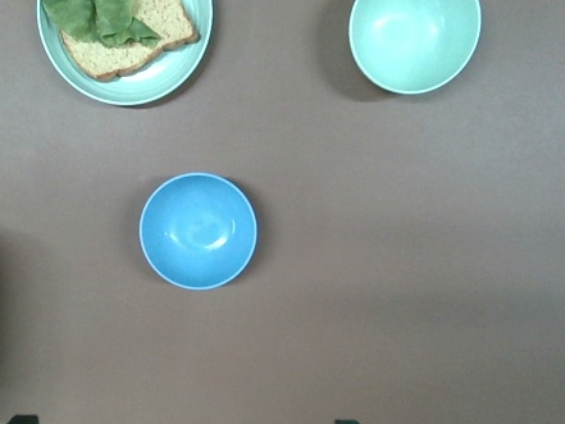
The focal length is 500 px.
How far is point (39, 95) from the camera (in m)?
0.602
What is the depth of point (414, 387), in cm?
64.7
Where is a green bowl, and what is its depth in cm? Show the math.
Position in the image: (414, 26)
Endpoints: (349, 24), (479, 24)
Apparent span = 479 - 349 = 130 px
True span ≈ 13.5 cm
Depth = focal length * true span / apparent span = 500 * 13.5 / 130 = 51.9 cm
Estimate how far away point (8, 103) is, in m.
0.606
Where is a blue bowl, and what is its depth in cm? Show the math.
Position in the image: (197, 220)
Endpoints: (140, 231), (256, 231)
Apparent span = 256 - 140 = 116 px
True span ≈ 13.7 cm
Depth = focal length * true span / apparent span = 500 * 13.7 / 116 = 59.1 cm
